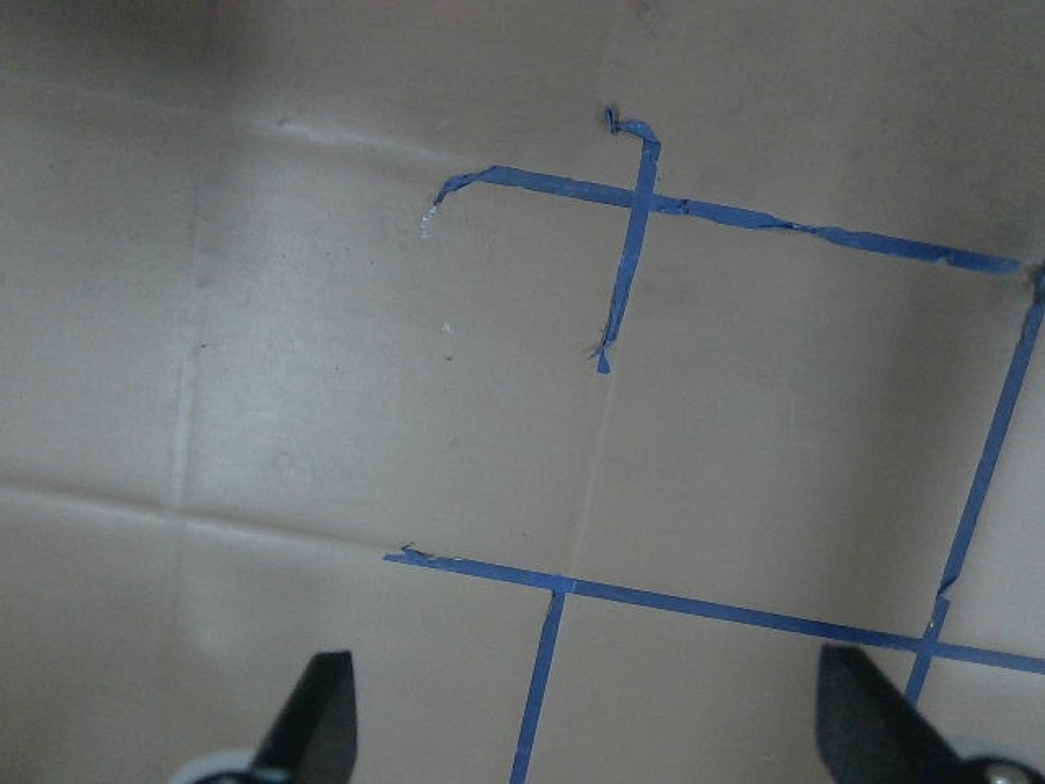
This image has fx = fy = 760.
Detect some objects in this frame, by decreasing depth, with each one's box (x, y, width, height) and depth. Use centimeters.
1. blue tape strip: [509, 591, 56, 193]; 49.5 cm
2. blue tape strip: [593, 108, 68, 266]; 43.6 cm
3. blue tape strip: [434, 167, 588, 107]; 43.1 cm

